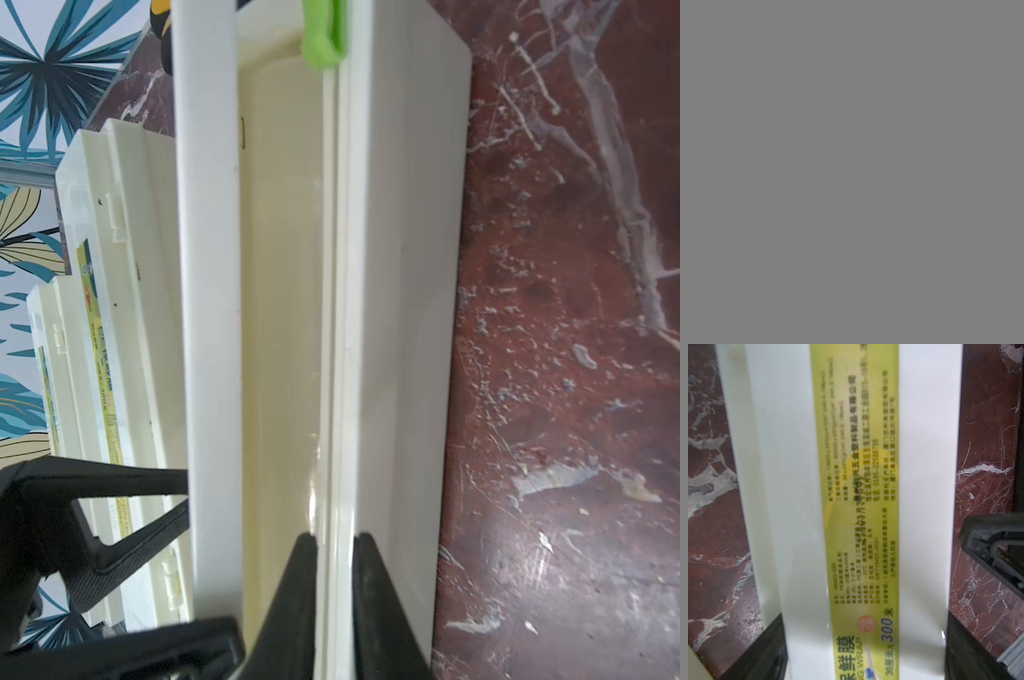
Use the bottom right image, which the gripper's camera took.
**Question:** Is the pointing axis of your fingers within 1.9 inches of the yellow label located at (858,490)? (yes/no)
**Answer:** No

